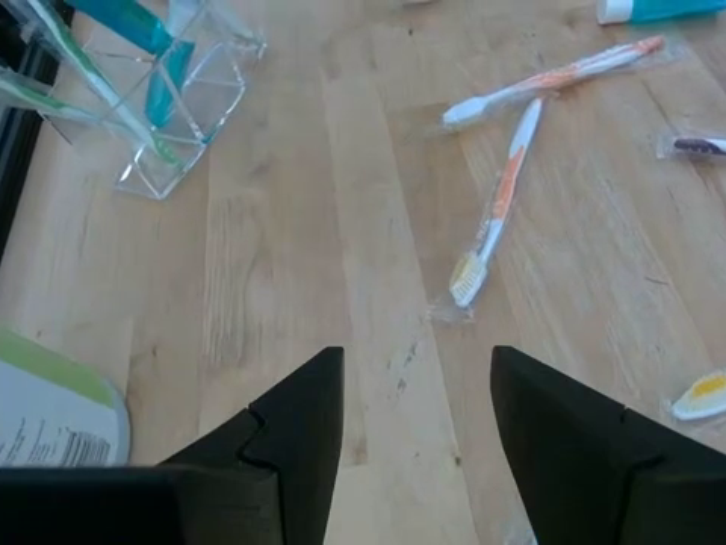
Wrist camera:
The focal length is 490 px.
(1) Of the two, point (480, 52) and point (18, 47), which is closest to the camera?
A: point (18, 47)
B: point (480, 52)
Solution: B
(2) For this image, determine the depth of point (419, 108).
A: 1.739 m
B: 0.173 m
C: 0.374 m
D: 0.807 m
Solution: C
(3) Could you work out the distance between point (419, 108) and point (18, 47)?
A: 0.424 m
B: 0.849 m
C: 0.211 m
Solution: A
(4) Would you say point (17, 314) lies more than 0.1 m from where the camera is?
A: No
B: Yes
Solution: B
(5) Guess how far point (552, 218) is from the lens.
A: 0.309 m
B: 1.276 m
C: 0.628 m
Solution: A
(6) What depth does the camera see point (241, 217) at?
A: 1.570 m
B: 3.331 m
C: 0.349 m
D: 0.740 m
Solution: C
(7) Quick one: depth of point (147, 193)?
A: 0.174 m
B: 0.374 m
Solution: B
